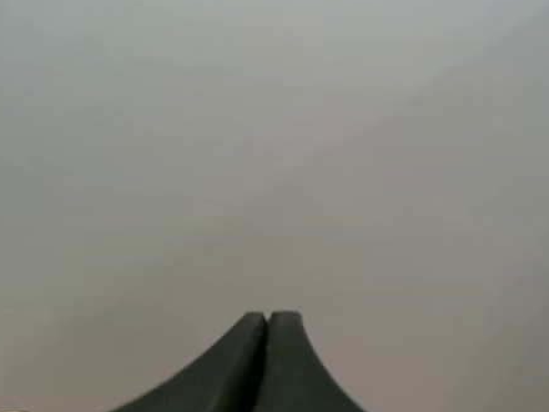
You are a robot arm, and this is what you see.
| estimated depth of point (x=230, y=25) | 45.5 centimetres |
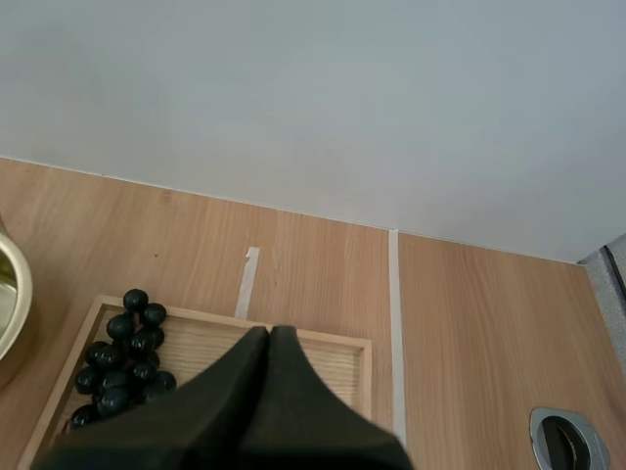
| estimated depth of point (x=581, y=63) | 27.6 centimetres |
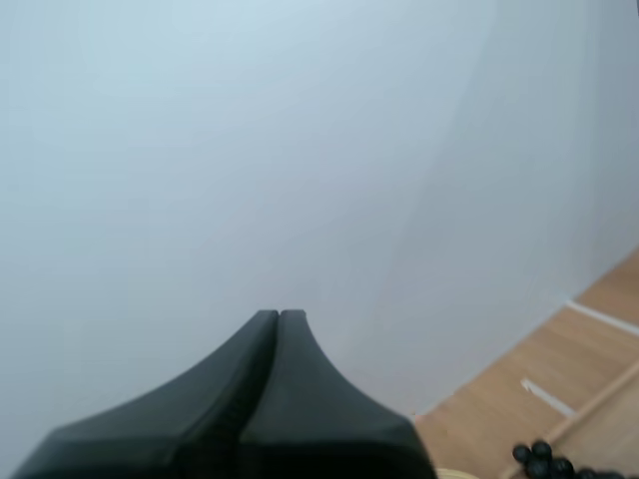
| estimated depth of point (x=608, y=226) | 63.3 centimetres |
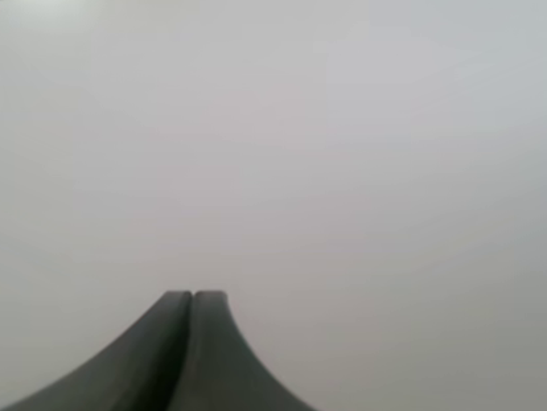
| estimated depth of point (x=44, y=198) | 46.6 centimetres |
